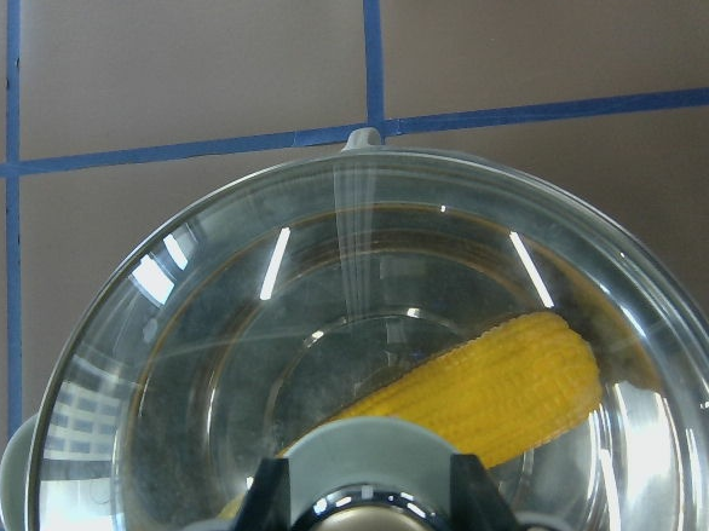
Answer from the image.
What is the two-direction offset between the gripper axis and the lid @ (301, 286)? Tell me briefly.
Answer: Correction is 2.4 centimetres left and 4.5 centimetres up.
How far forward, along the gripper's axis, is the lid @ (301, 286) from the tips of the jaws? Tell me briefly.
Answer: 11.7 centimetres along the approach axis.
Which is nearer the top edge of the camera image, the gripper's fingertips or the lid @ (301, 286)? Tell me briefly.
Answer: The lid @ (301, 286) is closer to the top edge than the gripper's fingertips.
